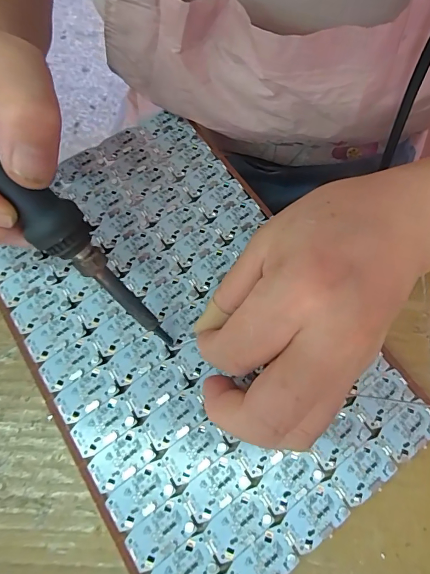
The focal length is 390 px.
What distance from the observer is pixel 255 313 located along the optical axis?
0.145m

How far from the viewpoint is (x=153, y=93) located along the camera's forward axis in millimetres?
241

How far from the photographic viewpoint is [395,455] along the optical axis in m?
0.187

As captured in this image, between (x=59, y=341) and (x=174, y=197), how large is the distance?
104 mm

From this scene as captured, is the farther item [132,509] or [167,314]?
[167,314]

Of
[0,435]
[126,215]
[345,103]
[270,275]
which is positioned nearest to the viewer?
[270,275]

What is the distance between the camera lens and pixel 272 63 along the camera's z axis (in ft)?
0.554

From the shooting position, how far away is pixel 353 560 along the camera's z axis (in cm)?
18.3

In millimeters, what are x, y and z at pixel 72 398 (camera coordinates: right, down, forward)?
(-70, 54, 208)

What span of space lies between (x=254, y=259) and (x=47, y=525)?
15.5cm

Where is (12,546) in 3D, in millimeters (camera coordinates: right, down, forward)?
(-89, 115, 195)

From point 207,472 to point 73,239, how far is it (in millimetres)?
123

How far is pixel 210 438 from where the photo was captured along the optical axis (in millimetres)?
197

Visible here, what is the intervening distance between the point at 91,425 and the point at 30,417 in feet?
0.111

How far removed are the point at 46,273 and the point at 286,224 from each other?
14.5 centimetres

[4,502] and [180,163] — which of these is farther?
[180,163]

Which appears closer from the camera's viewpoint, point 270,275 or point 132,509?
point 270,275

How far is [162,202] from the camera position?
239 mm

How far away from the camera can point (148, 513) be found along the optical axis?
19.0 centimetres

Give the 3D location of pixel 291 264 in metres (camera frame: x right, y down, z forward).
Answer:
(0.029, -0.009, 0.140)

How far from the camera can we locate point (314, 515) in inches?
7.21

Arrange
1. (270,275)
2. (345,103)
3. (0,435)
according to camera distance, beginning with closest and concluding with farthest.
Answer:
(270,275) < (345,103) < (0,435)

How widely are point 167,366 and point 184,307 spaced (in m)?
0.033
